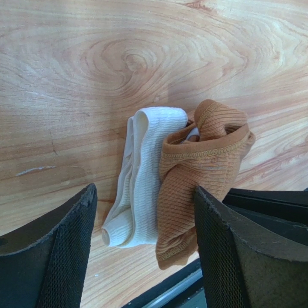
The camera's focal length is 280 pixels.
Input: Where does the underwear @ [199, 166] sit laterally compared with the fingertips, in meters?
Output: That's 0.028 meters to the right.
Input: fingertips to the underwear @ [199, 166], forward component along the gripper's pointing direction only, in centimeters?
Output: Around 0.5 centimeters to go.
